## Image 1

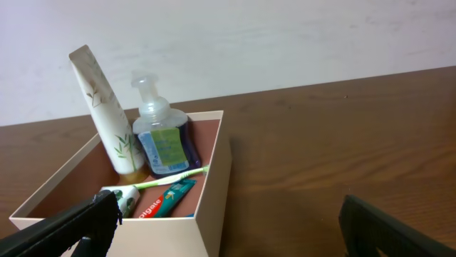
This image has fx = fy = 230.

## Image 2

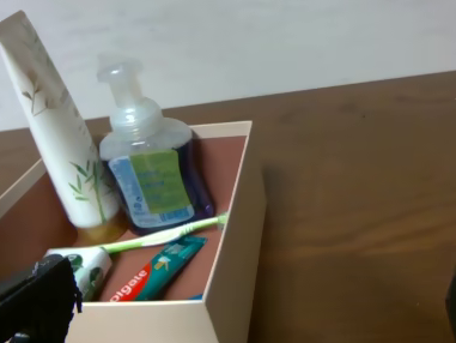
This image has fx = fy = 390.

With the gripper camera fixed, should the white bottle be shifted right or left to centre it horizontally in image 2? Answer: right
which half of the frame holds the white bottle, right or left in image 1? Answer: left
